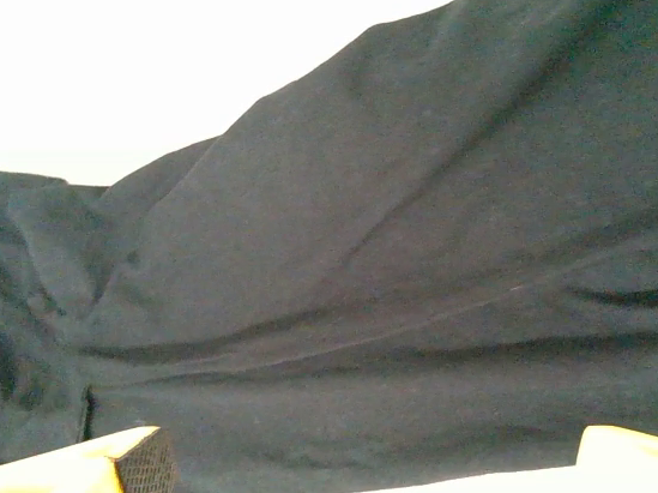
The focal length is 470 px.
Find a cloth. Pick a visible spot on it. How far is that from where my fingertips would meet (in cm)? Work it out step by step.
Where the fingertips would meet: at (376, 450), depth ≈ 9.3 cm
Cloth: at (466, 248), depth ≈ 20.6 cm
Forward = object depth - fingertip depth = 20.6 - 9.3 = 11.3 cm
Right of the fingertips ≈ 4.0 cm
Down from the fingertips ≈ -4.6 cm
Total distance = √(forward² + right² + down²) = √(11.3² + 4.0² + (-4.6)²) = 12.8 cm
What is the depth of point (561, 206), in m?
0.187
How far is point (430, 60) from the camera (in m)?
0.205
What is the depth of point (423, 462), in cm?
22.5
